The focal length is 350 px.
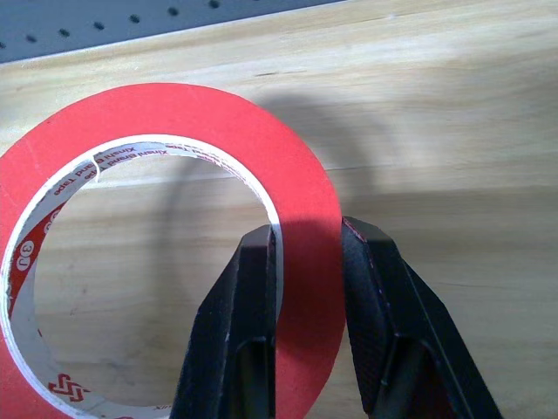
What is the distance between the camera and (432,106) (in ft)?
0.458

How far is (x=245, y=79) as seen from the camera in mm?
169

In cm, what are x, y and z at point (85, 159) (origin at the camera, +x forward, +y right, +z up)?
(10.4, -5.8, 1.5)

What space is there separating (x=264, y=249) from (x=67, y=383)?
74 mm

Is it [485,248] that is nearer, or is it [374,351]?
[374,351]

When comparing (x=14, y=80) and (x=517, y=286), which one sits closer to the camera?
(x=517, y=286)

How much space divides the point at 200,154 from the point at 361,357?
73 mm

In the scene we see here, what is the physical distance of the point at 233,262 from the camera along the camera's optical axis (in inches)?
3.14

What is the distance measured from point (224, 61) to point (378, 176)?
0.334 ft

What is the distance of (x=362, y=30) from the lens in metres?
0.162

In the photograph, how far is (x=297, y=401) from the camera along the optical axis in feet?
0.281

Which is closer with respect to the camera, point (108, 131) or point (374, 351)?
point (374, 351)

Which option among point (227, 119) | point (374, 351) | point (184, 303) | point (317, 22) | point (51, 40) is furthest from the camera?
point (51, 40)

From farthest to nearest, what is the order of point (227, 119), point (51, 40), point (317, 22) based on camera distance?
1. point (51, 40)
2. point (317, 22)
3. point (227, 119)

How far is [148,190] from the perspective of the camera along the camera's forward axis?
0.519 ft

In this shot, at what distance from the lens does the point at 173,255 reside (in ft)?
0.469

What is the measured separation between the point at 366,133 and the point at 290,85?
0.044 meters

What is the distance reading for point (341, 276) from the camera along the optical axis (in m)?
0.091

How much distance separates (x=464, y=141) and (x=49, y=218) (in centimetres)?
14.9

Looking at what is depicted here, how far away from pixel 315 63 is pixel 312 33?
0.064ft

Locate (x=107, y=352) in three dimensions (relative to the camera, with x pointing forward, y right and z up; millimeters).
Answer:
(135, -66, -57)

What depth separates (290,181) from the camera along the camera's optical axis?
0.097 metres

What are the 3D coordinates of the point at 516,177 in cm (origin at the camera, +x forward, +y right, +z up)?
(12.2, 8.6, 1.1)
